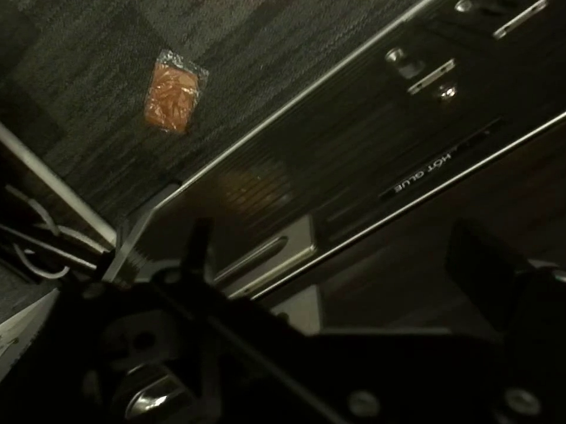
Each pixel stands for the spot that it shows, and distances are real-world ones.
Next, the distance between the point at 135,86 and the point at 3,230. Use a full sentence.
Answer:
The distance from the point at 135,86 to the point at 3,230 is 47.1 cm.
Please report the distance between the lens and the point at 45,224. Use a full sentence.
Answer:
The scene depth at the point at 45,224 is 106.2 cm.
I'd like the distance from the camera to the point at 3,230. Use a full sentence.
Answer:
Along the camera's viewing axis, the point at 3,230 is 99.4 cm out.
Please report the distance between the lens and the point at 86,151. Use a full sentence.
Answer:
Looking through the camera, the point at 86,151 is about 102.3 cm away.
